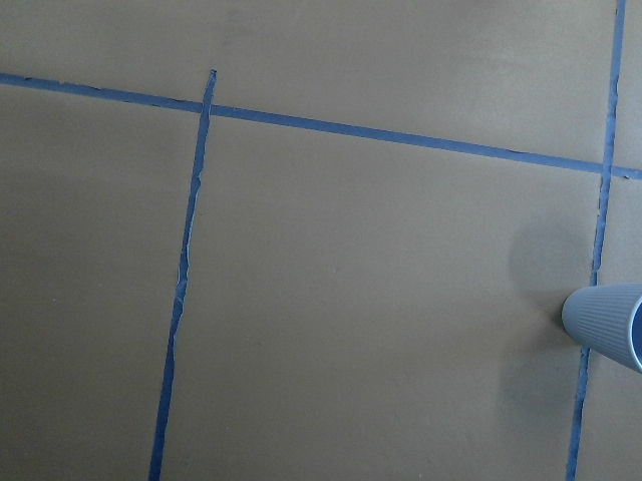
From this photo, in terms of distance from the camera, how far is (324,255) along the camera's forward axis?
0.445 metres

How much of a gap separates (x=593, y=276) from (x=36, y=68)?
570 millimetres

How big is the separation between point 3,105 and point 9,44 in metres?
0.057

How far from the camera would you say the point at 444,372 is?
0.452 metres

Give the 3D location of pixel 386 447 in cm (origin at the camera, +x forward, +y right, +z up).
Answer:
(44.5, 6.2, -19.5)

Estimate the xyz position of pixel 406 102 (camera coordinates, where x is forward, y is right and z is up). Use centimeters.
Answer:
(45.6, 8.3, 13.7)

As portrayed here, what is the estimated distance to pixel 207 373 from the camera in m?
0.434

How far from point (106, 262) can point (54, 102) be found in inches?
6.11

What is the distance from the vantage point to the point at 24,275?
423 millimetres

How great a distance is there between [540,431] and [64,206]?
50.1 centimetres

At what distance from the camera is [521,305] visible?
18.08 inches

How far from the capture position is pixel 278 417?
1.436 feet

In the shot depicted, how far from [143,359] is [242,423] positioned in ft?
0.356

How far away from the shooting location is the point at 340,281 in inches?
17.55

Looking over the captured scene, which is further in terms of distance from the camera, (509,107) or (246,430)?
(509,107)

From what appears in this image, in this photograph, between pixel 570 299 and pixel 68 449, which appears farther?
pixel 570 299

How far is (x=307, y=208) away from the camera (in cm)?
44.5

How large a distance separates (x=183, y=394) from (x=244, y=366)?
0.061 meters

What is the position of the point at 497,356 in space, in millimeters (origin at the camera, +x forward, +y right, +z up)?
(456, 172, -111)

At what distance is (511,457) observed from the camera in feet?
1.491
